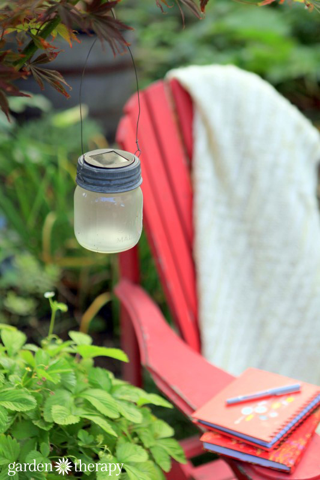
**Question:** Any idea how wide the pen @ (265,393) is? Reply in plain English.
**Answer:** 0.01 m wide.

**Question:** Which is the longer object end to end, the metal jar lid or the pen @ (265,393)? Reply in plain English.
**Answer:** my pick is the pen

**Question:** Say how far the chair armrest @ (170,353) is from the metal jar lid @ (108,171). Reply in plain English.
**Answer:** The distance is about 0.54 m.

